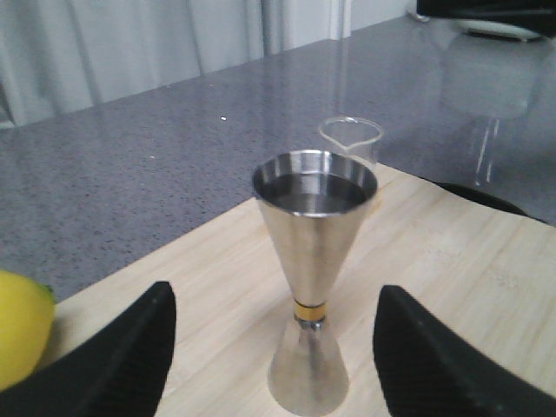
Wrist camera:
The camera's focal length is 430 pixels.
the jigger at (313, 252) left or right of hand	right
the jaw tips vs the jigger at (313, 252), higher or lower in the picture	lower
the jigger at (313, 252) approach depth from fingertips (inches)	1.6
